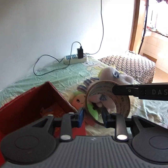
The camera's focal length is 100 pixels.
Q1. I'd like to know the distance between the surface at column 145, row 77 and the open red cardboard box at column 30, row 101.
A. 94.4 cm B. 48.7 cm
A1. A

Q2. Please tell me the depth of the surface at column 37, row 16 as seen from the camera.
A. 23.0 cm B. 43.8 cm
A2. B

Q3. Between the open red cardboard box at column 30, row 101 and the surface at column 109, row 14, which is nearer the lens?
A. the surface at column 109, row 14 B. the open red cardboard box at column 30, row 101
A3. B

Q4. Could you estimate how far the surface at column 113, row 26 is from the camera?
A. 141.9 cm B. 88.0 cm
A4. B

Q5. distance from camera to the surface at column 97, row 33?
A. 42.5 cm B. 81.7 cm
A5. B

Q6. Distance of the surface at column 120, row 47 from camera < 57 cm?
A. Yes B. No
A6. B

